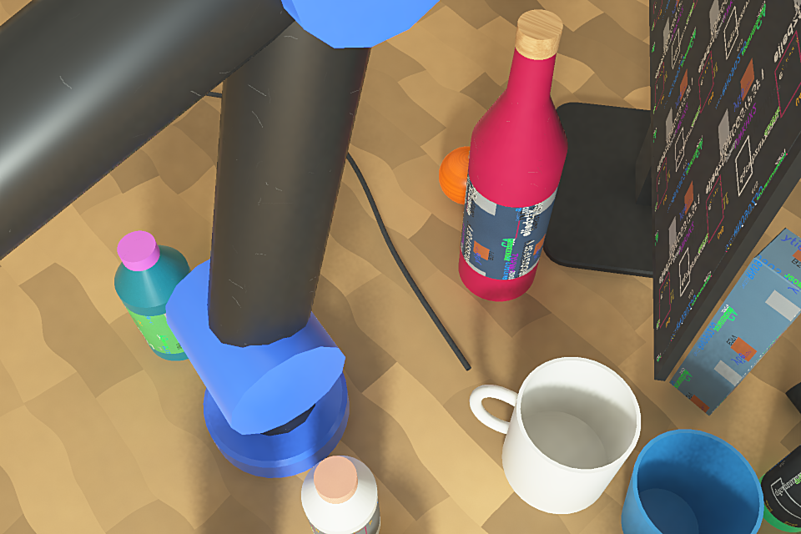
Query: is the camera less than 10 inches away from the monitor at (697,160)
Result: No.
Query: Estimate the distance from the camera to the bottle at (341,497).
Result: 20.9 inches.
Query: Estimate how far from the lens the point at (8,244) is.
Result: 13.1 inches.
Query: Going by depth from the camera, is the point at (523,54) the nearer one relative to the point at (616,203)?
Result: Yes.
